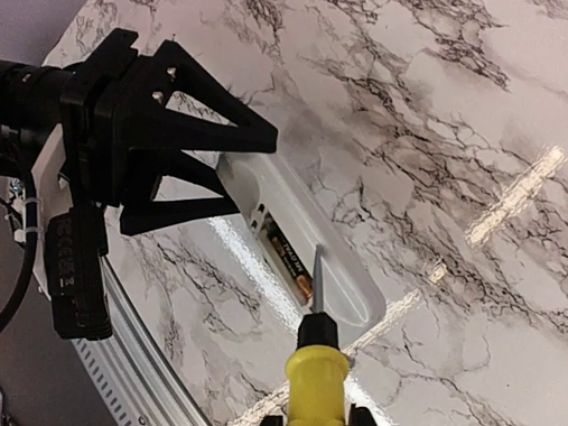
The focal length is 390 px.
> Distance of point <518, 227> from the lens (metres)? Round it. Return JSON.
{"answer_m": 0.23}
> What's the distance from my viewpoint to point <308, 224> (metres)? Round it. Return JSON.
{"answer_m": 0.17}
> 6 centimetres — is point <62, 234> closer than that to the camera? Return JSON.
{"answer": false}
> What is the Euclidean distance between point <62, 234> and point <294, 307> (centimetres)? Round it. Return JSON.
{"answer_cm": 20}
